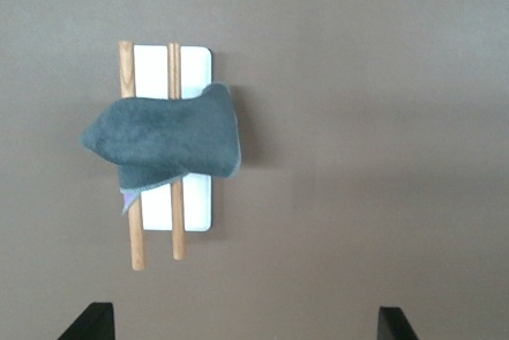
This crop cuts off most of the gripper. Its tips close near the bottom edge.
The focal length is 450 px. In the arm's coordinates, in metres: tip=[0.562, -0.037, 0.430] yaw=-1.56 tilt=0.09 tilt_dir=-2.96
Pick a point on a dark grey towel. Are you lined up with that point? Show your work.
Dark grey towel: pixel (161, 140)
Where the gripper would land: (263, 153)
Offset right in the picture ≈ -0.100 m
Offset up in the picture ≈ 0.036 m
Picture right, in the arm's axes = (cos(yaw), sin(yaw)) = (cos(-1.56), sin(-1.56)) = (0.011, -1.000)
Picture up, in the arm's axes = (-sin(yaw), cos(yaw)) = (1.000, 0.011)
Move = offset right × picture right + offset up × picture up = -0.100 × (0.011, -1.000) + 0.036 × (1.000, 0.011) = (0.035, 0.100) m
Target = tip + move = (0.562, -0.037) + (0.035, 0.100) = (0.597, 0.063) m
Distance to move = √(0.035² + 0.100²) = 0.106 m
Lined up (within 0.02 m)? 0.106 ≥ 0.02, so no
